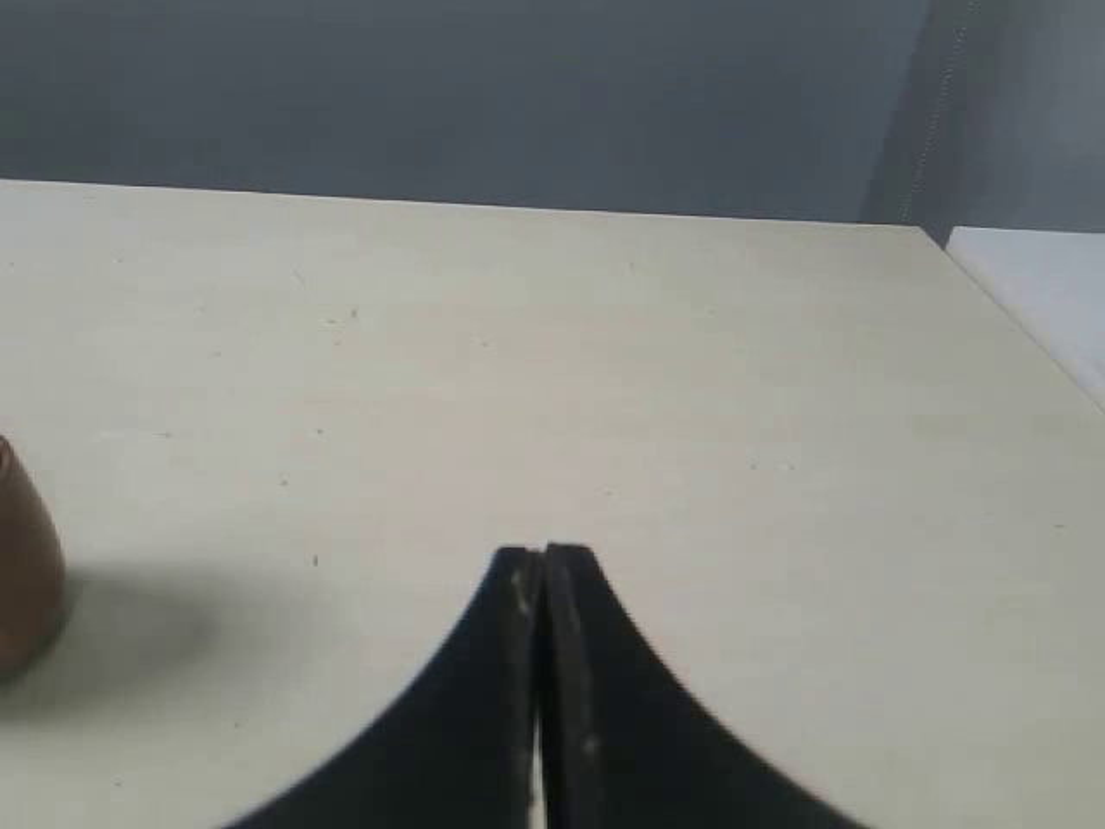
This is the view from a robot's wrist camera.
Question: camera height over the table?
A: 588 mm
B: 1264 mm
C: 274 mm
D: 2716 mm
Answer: C

